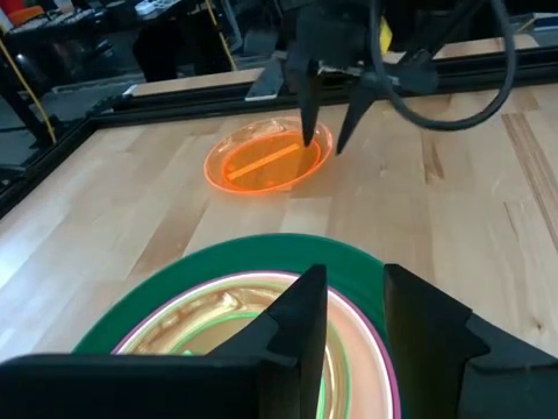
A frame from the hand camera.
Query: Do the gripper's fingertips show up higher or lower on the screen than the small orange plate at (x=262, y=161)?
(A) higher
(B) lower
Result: B
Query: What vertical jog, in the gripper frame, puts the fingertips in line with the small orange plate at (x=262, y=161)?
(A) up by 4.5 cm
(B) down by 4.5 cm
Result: B
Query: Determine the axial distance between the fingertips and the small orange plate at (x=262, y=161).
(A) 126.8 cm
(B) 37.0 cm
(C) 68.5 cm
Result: B
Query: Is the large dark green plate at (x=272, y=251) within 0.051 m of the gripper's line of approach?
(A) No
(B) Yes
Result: A
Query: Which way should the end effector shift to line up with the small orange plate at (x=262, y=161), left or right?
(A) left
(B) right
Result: A
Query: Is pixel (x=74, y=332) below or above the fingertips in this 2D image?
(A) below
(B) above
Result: A
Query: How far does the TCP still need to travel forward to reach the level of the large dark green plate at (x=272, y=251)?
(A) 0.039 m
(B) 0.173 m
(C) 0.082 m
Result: B
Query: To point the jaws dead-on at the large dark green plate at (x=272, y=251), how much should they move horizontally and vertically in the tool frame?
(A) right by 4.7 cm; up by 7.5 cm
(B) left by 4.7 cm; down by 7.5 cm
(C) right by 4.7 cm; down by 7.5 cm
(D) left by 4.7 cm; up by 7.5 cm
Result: B
